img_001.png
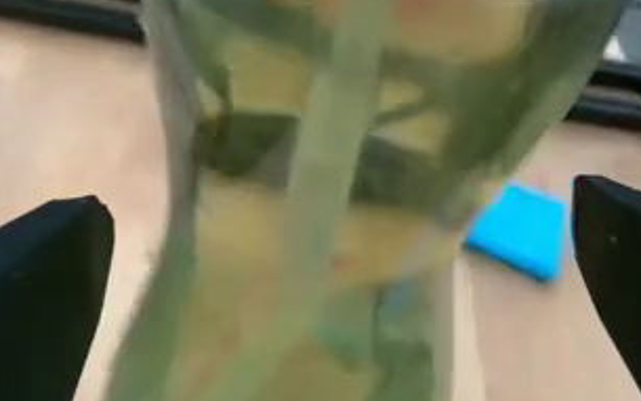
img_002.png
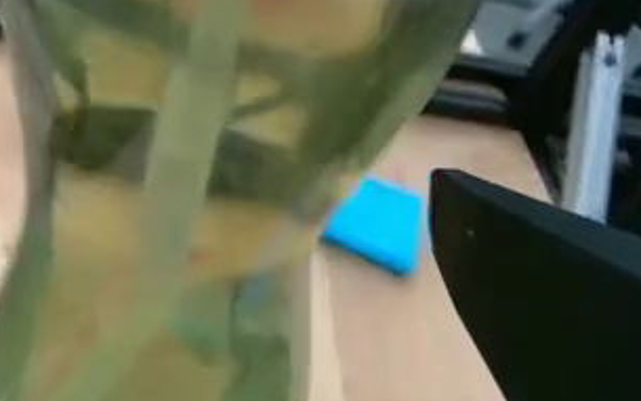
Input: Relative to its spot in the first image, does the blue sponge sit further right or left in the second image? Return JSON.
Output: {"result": "left"}
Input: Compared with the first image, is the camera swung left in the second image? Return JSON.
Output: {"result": "no"}
